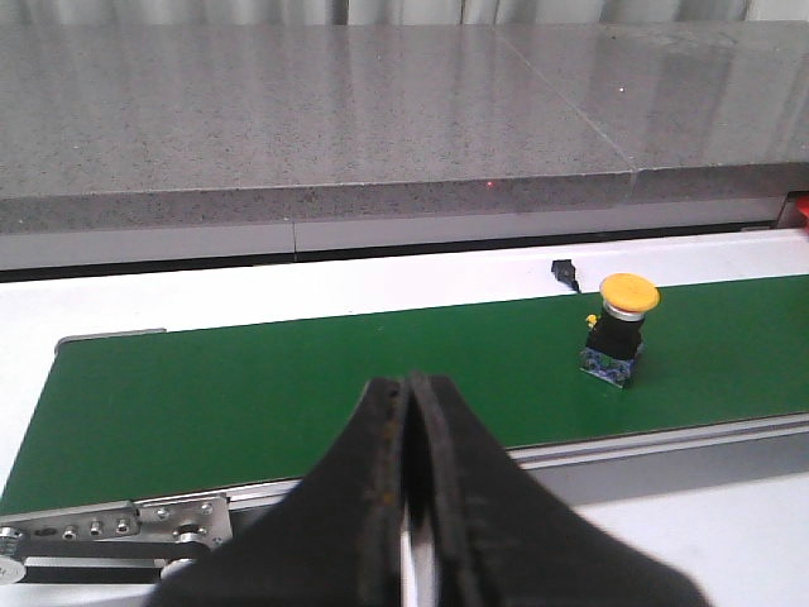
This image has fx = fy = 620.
- the yellow button observed depth: 16.4in.
- the yellow button measured width: 1.4in.
